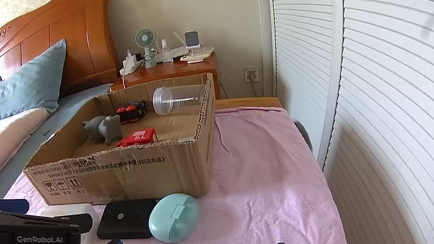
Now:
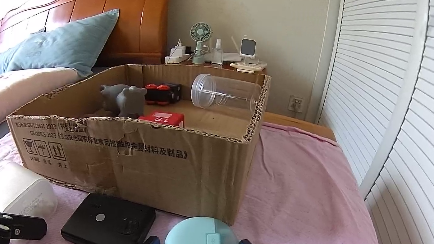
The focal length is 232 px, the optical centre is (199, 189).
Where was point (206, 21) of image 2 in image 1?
[147, 26]
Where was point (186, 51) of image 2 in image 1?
[137, 59]
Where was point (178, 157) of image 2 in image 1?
[159, 161]
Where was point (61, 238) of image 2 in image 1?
[98, 239]
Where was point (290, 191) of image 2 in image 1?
[245, 159]
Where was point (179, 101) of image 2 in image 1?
[146, 113]
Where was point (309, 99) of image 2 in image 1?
[262, 67]
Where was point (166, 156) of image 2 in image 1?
[152, 163]
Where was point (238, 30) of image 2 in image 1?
[180, 24]
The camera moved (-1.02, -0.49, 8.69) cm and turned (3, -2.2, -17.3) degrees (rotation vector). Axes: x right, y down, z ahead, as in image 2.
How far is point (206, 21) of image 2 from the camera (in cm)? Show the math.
Same point in image 1: (147, 26)
Lens distortion: too large to triangulate
Depth by eye ≈ 96.8 cm
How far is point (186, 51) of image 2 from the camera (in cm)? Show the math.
Same point in image 1: (137, 59)
Lens distortion: too large to triangulate
Depth by eye ≈ 99.1 cm
